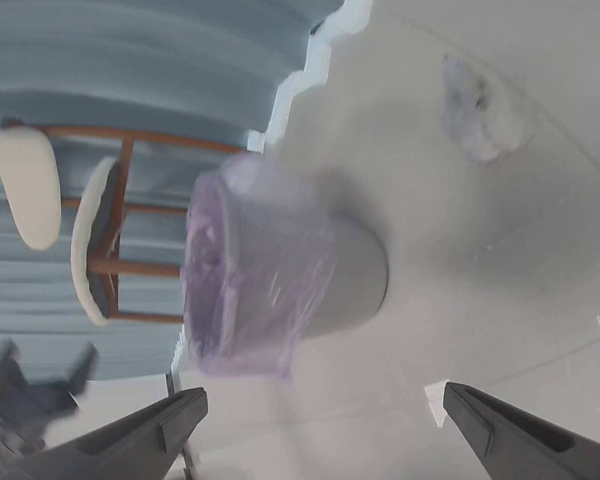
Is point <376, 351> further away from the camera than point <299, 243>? yep
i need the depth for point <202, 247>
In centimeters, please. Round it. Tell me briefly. 29 cm, roughly.
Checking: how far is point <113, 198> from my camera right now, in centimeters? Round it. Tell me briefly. Depth: 59 cm.
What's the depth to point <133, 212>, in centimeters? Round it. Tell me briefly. Roughly 87 cm from the viewpoint.
